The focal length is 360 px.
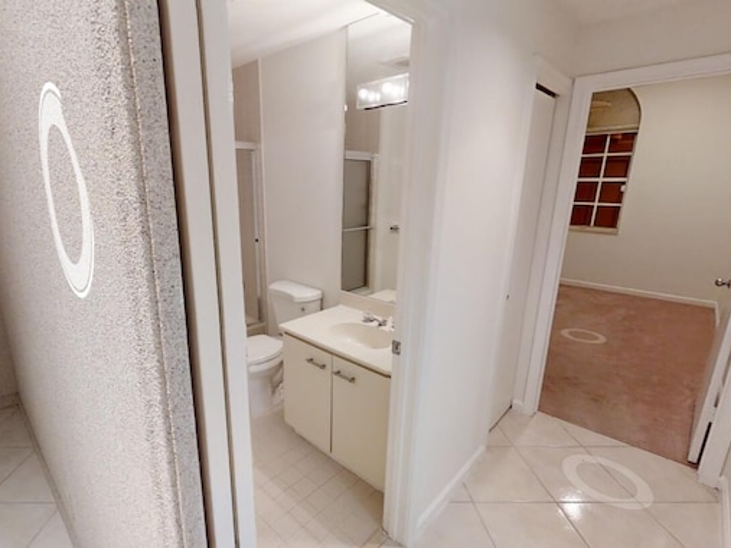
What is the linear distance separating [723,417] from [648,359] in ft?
5.28

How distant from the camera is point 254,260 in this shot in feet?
10.2

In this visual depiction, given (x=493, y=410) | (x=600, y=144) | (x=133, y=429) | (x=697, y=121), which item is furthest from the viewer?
(x=600, y=144)

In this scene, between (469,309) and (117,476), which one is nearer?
(117,476)

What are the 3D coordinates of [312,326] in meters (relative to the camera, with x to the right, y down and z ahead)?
(-0.28, 0.28, 1.96)

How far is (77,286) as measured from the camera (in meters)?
0.62

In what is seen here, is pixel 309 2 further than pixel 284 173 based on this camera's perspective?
No

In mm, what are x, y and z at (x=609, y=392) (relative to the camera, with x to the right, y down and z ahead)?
(1827, 888, 2627)

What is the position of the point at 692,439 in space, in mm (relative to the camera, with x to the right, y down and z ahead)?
(1856, 934, 1967)

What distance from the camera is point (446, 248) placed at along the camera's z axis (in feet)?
4.30

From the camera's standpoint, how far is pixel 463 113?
1.23 m

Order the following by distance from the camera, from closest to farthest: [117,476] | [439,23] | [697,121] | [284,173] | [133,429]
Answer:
[133,429]
[117,476]
[439,23]
[284,173]
[697,121]

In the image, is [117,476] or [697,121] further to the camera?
[697,121]

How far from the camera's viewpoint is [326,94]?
224cm

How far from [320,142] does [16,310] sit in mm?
1674

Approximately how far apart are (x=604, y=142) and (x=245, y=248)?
496 cm

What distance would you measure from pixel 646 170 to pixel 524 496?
472cm

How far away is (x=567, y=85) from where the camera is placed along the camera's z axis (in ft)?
6.27

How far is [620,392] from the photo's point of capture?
2.63 meters

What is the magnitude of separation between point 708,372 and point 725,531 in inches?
33.9

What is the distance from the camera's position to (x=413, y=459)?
142 cm

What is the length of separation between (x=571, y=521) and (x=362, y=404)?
1100 mm

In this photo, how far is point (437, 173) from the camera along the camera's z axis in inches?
46.3
